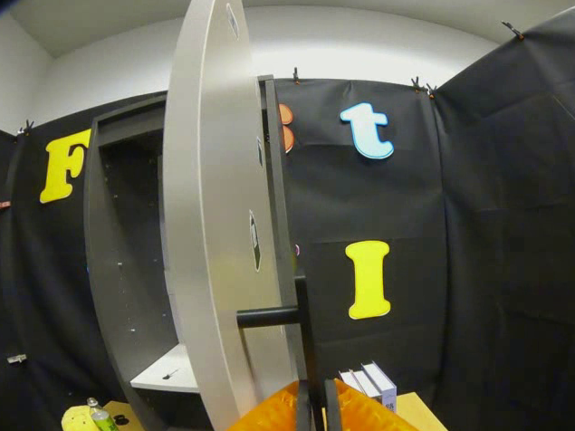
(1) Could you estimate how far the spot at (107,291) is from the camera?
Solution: 45.7 cm.
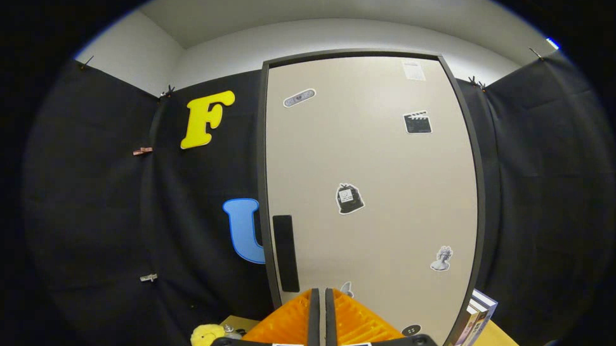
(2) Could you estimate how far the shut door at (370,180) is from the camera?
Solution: 29.2 cm.
